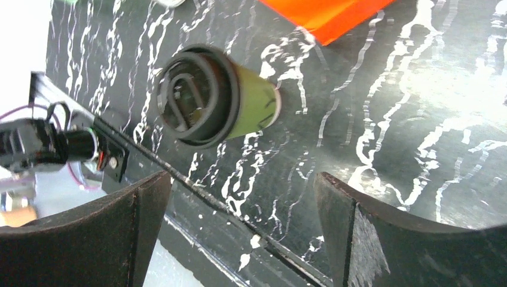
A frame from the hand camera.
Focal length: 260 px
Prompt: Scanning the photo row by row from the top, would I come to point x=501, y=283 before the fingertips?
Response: No.

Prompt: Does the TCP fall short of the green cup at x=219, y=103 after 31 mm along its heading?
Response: Yes.

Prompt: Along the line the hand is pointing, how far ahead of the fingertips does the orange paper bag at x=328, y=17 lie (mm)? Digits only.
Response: 130

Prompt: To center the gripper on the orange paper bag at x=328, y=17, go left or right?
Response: right

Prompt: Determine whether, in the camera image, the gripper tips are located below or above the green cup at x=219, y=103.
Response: Below.

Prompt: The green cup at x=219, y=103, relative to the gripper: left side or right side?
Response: left

